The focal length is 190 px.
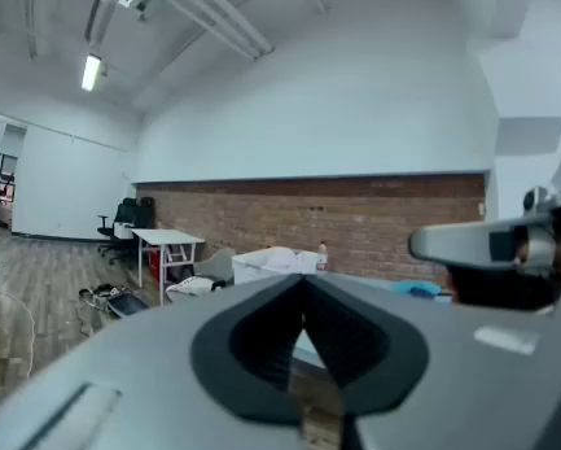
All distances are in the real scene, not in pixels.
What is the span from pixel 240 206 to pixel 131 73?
316.2cm

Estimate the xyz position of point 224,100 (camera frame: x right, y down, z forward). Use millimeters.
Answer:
(-660, -1361, 1872)

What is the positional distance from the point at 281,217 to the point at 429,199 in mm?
1077

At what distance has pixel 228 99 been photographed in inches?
72.20

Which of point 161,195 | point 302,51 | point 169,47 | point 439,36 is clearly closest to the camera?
point 439,36

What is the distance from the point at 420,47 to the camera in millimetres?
754

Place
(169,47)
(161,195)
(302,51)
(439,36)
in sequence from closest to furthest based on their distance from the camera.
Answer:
(439,36)
(302,51)
(169,47)
(161,195)

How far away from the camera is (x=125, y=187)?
3617 millimetres

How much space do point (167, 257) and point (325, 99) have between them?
2.17m

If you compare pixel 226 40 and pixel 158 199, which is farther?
pixel 158 199

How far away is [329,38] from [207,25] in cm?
113.1

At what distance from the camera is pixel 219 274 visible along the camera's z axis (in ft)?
5.75

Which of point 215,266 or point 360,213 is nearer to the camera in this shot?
point 360,213

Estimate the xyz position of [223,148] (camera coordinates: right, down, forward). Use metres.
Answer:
(-0.591, -0.752, 1.842)

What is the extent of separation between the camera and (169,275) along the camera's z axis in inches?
104.10

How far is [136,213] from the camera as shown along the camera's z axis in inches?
121.05

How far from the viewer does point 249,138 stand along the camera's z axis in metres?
1.63

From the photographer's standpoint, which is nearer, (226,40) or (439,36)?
(439,36)

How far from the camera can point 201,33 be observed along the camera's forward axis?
151.6 centimetres

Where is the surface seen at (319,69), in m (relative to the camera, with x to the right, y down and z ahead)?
(0.293, -1.212, 1.204)

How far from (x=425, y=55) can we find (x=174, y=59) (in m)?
3.00

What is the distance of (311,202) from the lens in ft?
4.73

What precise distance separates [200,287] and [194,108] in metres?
2.23
